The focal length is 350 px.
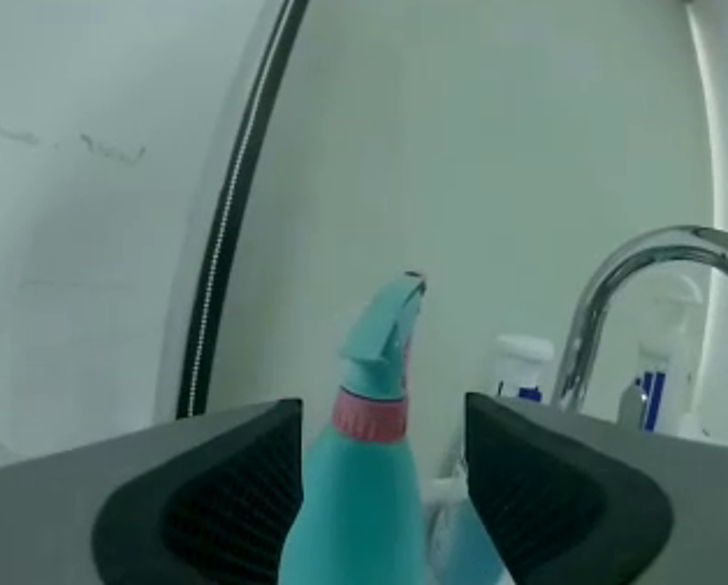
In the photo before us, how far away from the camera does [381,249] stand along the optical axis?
0.446m

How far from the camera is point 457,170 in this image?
47.9 cm

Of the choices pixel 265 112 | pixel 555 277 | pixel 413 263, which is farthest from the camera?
pixel 555 277

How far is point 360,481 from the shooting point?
134 mm

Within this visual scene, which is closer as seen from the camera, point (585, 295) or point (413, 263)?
point (585, 295)

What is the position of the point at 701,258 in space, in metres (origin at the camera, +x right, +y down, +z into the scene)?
(0.201, -0.011, 0.159)

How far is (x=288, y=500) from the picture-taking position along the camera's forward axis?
0.096m

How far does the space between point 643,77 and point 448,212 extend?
848 millimetres

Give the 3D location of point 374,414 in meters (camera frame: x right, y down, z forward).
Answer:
(0.004, 0.048, 0.138)

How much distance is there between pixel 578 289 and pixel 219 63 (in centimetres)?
67.6

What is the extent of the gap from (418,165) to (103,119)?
380 millimetres

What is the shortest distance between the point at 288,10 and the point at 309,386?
482mm

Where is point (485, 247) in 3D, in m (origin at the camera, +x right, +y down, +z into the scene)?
(0.185, -0.065, 0.510)

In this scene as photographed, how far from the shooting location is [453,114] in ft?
1.536

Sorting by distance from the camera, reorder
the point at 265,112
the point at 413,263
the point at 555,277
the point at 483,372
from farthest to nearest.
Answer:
1. the point at 555,277
2. the point at 483,372
3. the point at 413,263
4. the point at 265,112

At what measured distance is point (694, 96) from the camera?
884 mm

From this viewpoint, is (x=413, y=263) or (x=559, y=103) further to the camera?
(x=559, y=103)

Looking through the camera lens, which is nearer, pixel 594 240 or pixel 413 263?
pixel 413 263

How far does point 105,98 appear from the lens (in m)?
0.164

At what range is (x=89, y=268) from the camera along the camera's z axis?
0.175 meters

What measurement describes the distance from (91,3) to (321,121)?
0.285 meters

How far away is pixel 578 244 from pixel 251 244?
0.580 metres

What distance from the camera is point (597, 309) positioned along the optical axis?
0.720 feet
